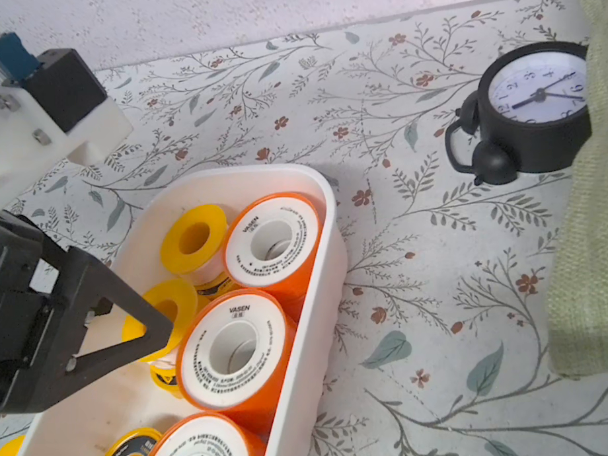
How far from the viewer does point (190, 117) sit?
0.534 meters

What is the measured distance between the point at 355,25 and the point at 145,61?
358 mm

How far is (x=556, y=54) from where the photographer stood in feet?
1.029

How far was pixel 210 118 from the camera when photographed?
1.689 feet

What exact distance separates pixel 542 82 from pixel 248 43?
0.425 m

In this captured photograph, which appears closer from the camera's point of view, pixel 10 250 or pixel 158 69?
pixel 10 250

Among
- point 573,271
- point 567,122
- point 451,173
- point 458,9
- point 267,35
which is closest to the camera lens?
point 573,271

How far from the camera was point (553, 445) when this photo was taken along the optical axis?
0.216m

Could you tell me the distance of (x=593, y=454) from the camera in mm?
207

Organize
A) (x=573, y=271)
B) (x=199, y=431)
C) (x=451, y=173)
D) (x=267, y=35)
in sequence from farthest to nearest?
1. (x=267, y=35)
2. (x=451, y=173)
3. (x=199, y=431)
4. (x=573, y=271)

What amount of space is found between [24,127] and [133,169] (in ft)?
1.022

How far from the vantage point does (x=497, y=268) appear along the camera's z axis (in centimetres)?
28.1

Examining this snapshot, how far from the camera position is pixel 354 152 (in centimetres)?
39.5

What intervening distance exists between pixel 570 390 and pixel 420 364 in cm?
8.3

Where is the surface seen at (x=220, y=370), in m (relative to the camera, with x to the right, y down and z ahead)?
(-0.049, 0.080, 0.271)

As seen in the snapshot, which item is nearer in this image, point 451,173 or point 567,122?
point 567,122

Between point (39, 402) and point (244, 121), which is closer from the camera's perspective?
point (39, 402)

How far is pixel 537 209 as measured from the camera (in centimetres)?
29.3

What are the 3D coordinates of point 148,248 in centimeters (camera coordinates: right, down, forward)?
(-11.5, 1.5, 34.7)

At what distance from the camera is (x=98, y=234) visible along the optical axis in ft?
1.557

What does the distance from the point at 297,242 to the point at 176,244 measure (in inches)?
4.17

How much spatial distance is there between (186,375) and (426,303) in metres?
0.156

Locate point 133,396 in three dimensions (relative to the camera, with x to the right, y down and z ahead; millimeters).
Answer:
(-120, 112, 327)
